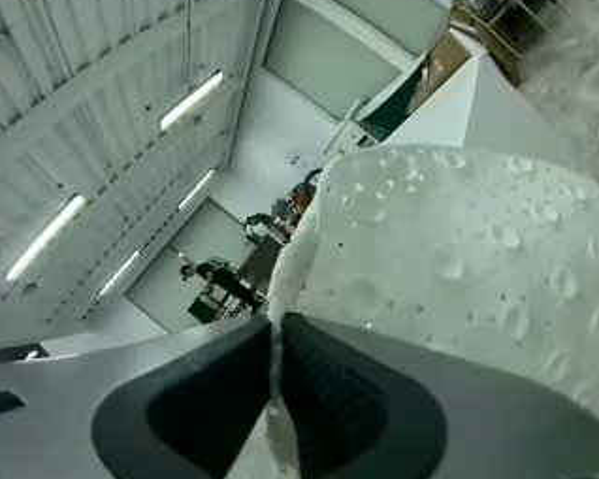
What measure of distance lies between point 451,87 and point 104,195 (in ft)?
13.671

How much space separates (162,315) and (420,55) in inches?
243.62

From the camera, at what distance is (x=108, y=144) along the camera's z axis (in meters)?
2.869

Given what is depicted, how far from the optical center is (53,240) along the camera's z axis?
3.075 m

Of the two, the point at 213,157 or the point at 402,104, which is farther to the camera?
the point at 213,157

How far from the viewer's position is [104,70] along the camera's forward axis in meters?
1.865

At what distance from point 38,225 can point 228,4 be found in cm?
349.8

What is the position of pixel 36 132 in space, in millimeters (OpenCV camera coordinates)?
(-2096, -739, 1623)

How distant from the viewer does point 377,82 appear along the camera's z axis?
3.632 m

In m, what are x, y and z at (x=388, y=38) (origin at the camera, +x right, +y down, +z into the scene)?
(1.222, -2.548, 3.021)

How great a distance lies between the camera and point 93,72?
71.66 inches

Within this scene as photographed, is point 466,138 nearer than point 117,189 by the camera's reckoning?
Yes

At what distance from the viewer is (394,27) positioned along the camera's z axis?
2881mm

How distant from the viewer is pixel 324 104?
446.4cm

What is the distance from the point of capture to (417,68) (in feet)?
8.557

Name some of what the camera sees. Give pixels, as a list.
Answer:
- mat (513,285)

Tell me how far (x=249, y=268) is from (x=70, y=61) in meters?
2.766

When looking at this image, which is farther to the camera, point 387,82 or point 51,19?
point 387,82
